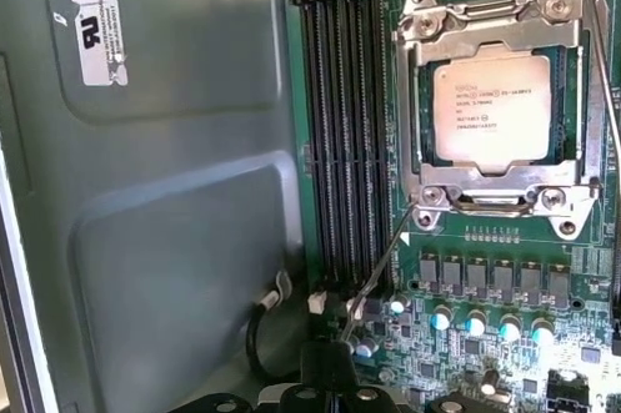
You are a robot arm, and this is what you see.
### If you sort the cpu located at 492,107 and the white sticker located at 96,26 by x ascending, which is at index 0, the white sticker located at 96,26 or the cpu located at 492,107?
the white sticker

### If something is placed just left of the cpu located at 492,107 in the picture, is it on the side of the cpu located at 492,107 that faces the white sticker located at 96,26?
yes

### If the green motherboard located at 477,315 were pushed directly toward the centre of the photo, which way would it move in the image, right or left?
left

